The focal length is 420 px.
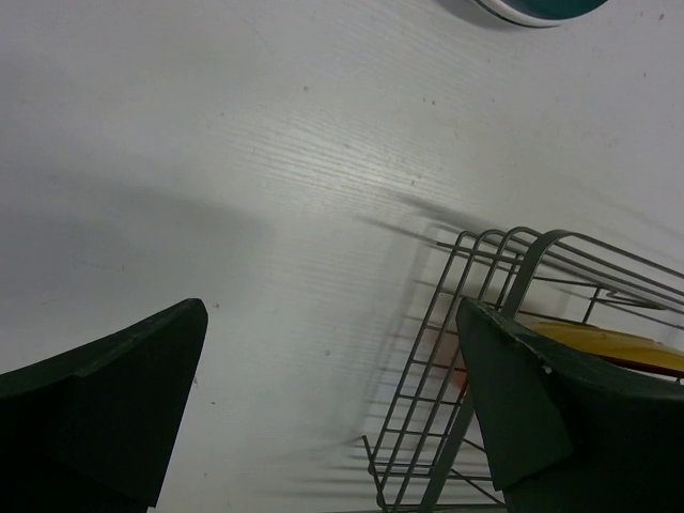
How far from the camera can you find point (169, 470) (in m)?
0.293

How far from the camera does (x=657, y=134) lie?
0.380 meters

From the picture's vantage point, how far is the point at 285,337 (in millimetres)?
299

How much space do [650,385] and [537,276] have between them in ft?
1.057

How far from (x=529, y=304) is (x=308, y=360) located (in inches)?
8.25

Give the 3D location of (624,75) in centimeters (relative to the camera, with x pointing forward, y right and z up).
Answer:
(35.0, 24.2, 15.6)

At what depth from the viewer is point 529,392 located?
90mm

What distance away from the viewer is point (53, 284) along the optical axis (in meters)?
0.238

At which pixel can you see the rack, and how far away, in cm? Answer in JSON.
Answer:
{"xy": [519, 273], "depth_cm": 22.6}

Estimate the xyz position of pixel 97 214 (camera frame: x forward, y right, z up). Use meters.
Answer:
(0.238, -0.142, 0.025)

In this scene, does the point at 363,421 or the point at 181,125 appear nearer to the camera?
the point at 181,125

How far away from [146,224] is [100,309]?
0.059m

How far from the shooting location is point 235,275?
0.274 metres

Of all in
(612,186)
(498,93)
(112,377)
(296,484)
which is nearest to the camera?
(112,377)

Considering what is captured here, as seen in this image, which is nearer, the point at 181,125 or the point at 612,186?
the point at 181,125

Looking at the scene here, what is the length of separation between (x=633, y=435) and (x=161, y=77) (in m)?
0.260

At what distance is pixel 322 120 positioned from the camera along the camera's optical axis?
0.270 meters

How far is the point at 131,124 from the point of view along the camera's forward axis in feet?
0.765
